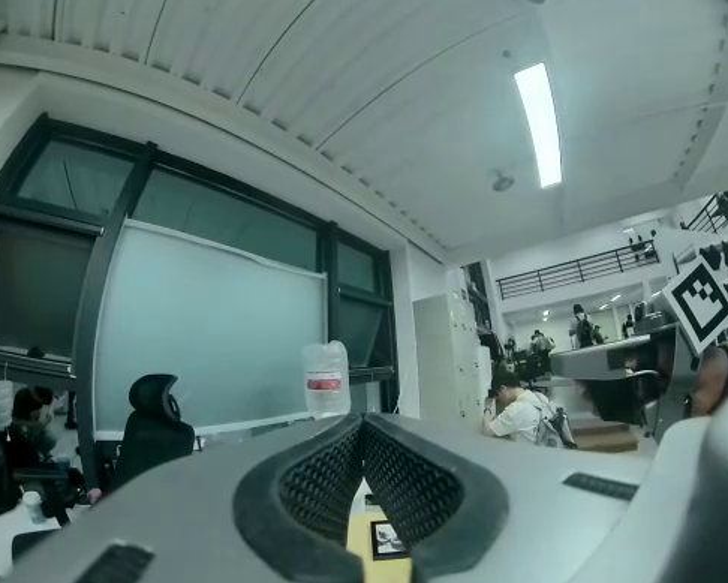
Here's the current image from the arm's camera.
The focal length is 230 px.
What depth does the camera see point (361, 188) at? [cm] About 213 cm
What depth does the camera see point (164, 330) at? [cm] About 101 cm
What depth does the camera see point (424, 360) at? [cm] About 221 cm
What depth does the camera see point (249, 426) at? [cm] About 122 cm
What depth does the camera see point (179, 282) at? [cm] About 113 cm
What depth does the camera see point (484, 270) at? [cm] About 813 cm
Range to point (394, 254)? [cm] About 280 cm
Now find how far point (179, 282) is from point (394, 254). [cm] About 226 cm
